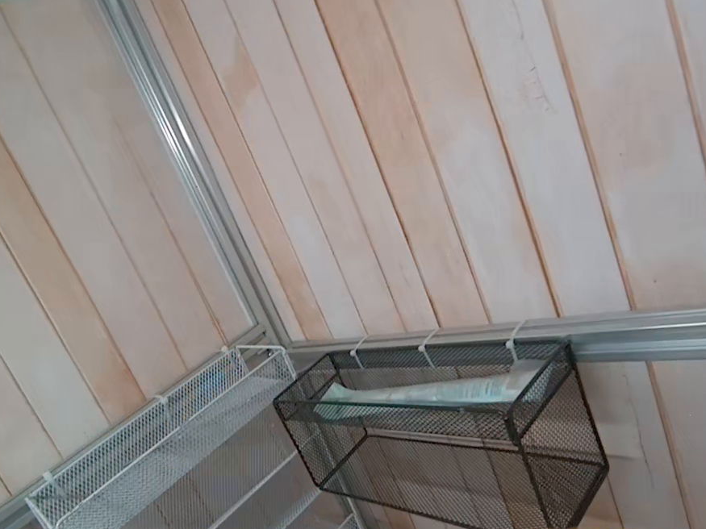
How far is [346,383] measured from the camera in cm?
70.3

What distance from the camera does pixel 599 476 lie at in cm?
50.5

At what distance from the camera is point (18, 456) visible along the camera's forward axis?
598mm

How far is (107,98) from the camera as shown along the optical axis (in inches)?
29.47

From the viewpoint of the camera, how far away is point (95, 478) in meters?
0.604

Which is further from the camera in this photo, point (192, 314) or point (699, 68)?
point (192, 314)

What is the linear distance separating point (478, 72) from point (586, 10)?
0.097m

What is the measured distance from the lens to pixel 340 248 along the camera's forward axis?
0.723 meters

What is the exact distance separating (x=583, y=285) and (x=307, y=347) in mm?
403

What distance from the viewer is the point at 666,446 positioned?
54.1 cm

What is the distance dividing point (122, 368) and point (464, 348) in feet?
1.468

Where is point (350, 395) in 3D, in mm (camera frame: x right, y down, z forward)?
(-7, 144, 615)

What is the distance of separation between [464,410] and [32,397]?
1.679 ft

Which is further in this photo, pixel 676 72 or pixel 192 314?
pixel 192 314

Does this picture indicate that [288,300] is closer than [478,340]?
No

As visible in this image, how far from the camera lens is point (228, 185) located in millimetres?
836

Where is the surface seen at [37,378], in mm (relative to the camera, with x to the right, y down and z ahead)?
(-393, 133, 629)

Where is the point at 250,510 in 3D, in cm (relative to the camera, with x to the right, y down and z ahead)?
(-14.6, 32.1, 70.8)

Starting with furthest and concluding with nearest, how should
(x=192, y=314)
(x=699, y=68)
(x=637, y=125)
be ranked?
(x=192, y=314)
(x=637, y=125)
(x=699, y=68)

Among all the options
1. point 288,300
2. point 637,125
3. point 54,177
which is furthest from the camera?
point 288,300

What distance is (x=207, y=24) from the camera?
0.735 m

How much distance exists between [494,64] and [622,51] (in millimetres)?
103

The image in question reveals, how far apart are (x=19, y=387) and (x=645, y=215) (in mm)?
683
